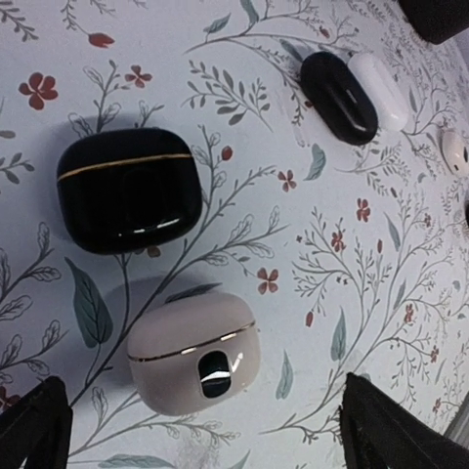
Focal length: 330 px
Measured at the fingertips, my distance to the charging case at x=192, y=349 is 2.1 centimetres.
